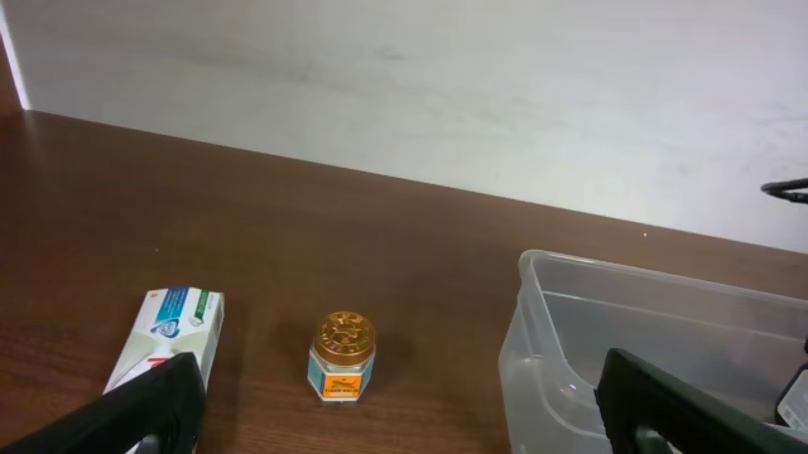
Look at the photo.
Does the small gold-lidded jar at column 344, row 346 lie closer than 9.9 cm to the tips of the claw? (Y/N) N
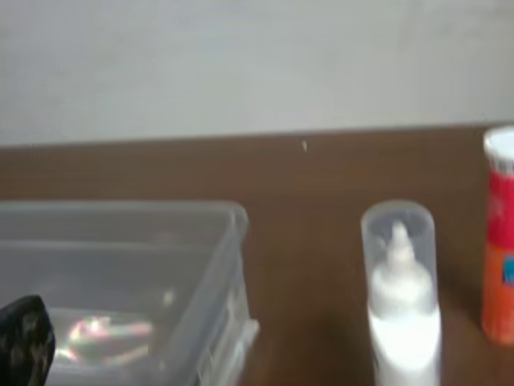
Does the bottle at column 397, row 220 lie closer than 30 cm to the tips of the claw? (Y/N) Y
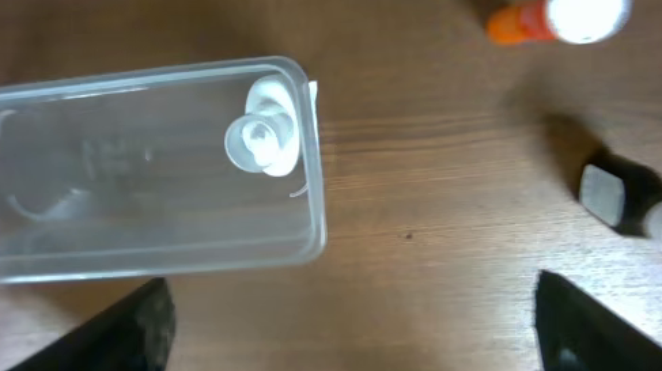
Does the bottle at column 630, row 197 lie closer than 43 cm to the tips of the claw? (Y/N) Y
